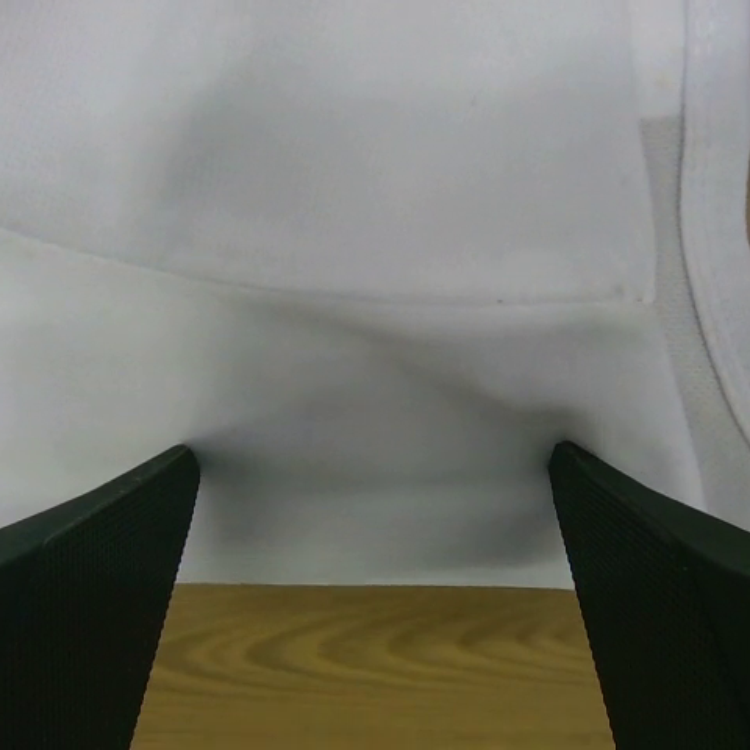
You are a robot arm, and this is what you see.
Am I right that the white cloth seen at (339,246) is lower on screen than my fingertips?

no

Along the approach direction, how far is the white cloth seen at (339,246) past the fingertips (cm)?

2.8

